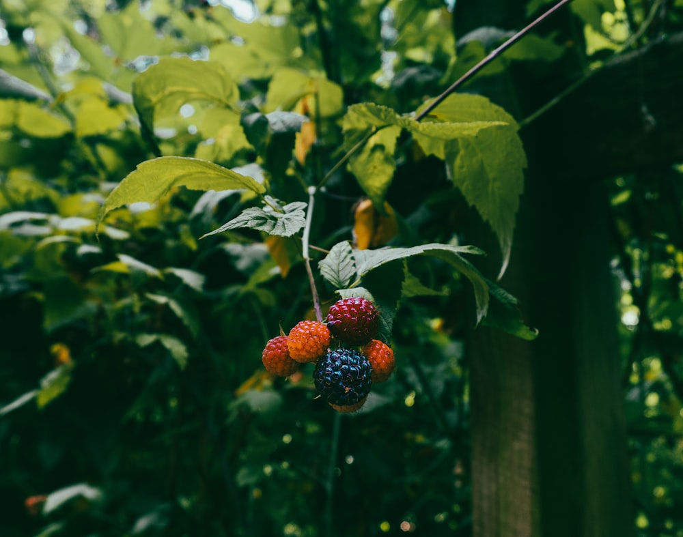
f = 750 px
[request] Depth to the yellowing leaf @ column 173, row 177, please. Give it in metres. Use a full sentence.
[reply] The yellowing leaf @ column 173, row 177 is at a depth of 0.183 m.
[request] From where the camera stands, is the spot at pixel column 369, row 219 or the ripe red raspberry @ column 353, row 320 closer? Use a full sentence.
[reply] Comparing the spot at pixel column 369, row 219 and the ripe red raspberry @ column 353, row 320, the smaller distance from the camera belongs to the ripe red raspberry @ column 353, row 320.
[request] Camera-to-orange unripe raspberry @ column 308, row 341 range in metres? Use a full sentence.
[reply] From where the picture was taken, the orange unripe raspberry @ column 308, row 341 is about 0.164 m away.
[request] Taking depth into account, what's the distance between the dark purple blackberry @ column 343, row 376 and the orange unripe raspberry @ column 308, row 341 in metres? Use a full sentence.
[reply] The distance separating the dark purple blackberry @ column 343, row 376 and the orange unripe raspberry @ column 308, row 341 is roughly 0.011 m.
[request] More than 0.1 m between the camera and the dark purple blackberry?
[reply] Yes
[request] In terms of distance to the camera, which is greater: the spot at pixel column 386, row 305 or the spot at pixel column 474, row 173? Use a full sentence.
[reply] Comparing the spot at pixel column 474, row 173 and the spot at pixel column 386, row 305, the more distant object is the spot at pixel column 474, row 173.
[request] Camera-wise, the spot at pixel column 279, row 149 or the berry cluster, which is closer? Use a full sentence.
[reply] Of the two, the spot at pixel column 279, row 149 and the berry cluster, the one nearest the camera is the berry cluster.
